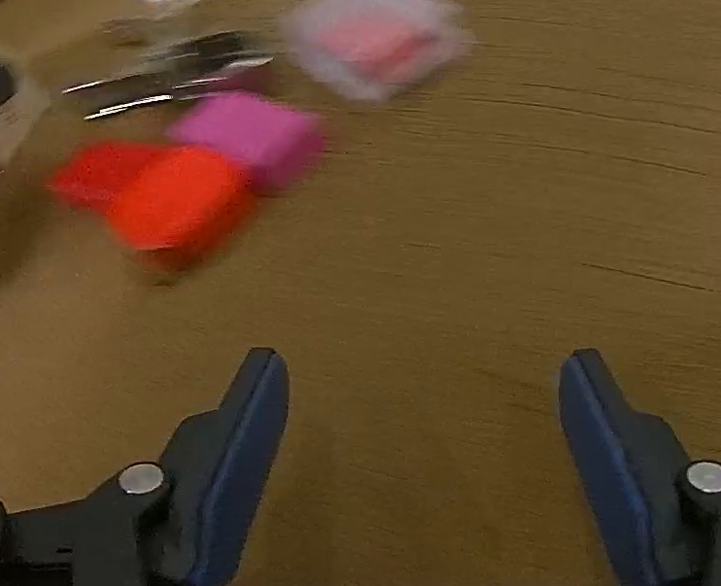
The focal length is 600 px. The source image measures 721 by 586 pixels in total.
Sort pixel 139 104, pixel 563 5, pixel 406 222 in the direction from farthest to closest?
1. pixel 139 104
2. pixel 563 5
3. pixel 406 222

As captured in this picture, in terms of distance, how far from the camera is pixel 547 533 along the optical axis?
14.4cm

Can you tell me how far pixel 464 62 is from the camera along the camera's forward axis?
264 millimetres

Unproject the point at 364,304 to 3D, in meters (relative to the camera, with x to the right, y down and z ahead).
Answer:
(0.001, 0.004, 0.206)

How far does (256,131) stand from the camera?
0.25 meters

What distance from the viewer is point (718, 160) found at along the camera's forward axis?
7.46 inches

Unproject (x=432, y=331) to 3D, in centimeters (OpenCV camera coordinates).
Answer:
(2.3, 1.3, 19.1)

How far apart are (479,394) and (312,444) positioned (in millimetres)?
54

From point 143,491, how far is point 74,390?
17.9 centimetres

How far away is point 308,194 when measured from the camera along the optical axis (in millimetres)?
245

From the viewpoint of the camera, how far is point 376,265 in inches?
8.42

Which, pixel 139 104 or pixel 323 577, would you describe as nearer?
pixel 323 577

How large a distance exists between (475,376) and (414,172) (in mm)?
95

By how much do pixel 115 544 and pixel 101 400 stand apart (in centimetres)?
17.2

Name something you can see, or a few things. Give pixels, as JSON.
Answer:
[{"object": "packet", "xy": [14, 117]}]

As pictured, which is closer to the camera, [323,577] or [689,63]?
[323,577]

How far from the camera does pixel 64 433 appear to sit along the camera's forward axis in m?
0.22

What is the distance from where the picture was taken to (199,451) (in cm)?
9.0
